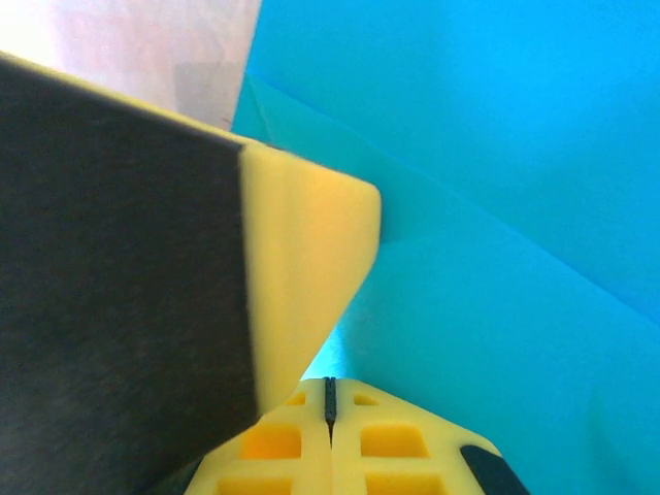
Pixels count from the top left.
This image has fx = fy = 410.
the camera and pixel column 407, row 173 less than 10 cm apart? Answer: yes
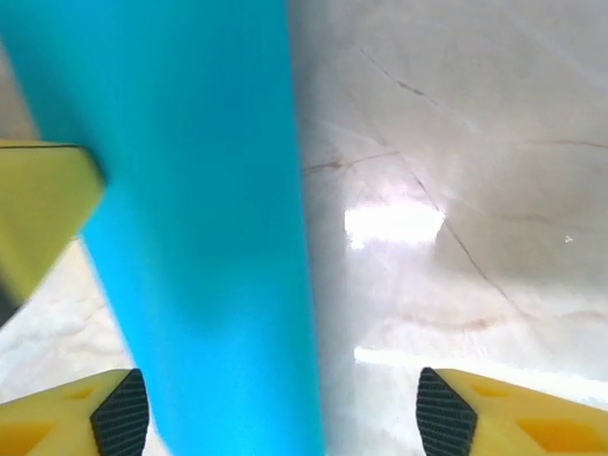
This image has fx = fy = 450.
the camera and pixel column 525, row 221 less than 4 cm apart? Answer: no
